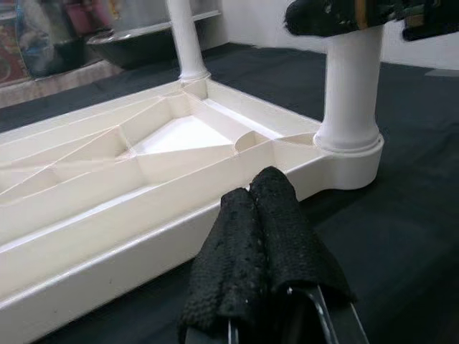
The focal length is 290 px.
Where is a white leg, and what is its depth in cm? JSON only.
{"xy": [193, 69], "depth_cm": 50.9}
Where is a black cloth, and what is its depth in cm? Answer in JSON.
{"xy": [391, 233], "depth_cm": 21.7}
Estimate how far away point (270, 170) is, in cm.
9.8
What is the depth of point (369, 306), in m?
0.174
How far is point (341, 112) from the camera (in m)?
0.238
